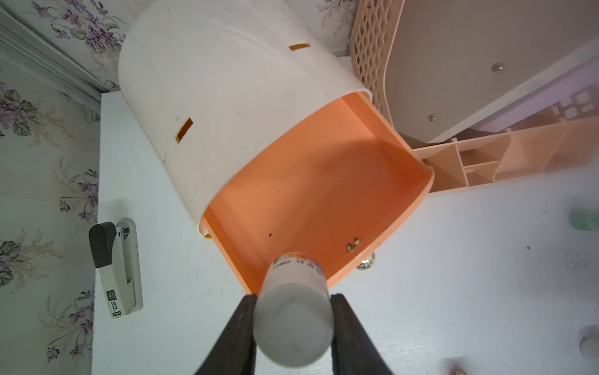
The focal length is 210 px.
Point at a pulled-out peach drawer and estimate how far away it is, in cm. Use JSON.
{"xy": [324, 182], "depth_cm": 21.6}
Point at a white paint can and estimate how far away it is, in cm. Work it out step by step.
Position in the image: (293, 321)
Endpoints: (254, 310), (332, 310)
Apparent size = 332 - 254 = 78 px
Physical size ≈ 3.0 cm
Depth = focal length · physical size / apparent size = 210 · 3.0 / 78 = 8.1 cm
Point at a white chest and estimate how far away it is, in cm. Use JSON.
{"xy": [227, 97], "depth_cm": 15.8}
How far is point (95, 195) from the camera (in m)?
0.453
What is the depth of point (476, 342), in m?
0.342
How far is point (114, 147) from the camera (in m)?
0.427
